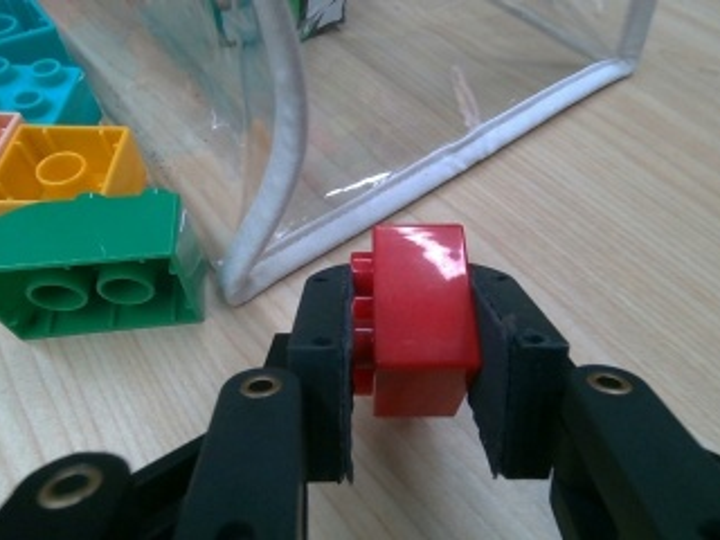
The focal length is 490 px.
Length of the straight line joining pixel <68, 264> and pixel <113, 34>, in cm? Return JSON.
Answer: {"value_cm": 15.1}
is pixel <437, 460> nearer to camera compared to pixel <217, 106>
Return JSON.
Answer: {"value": true}
Of pixel <518, 502> and pixel <212, 293>, which has the smaller depth? Return JSON.
Answer: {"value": "pixel <518, 502>"}
Compute the depth of pixel <113, 34> in camera coordinates. Give it in cm. Return JSON.
Answer: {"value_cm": 21.2}
